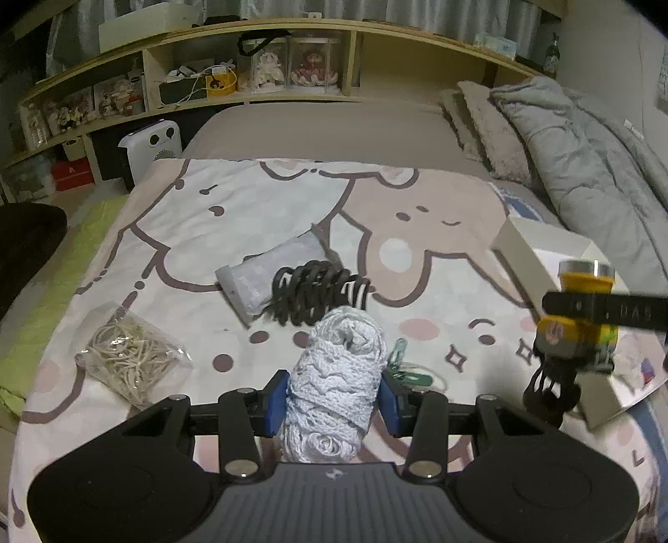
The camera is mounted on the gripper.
the point at (191, 169) distance from viewpoint (mm): 480
viewer distance to the point at (551, 254) (mm): 460
the point at (351, 469) to the point at (388, 158) straight line (mm): 690
estimated depth of the point at (122, 430) (mm): 67
sensor-to-point at (268, 260) distance (mm): 346
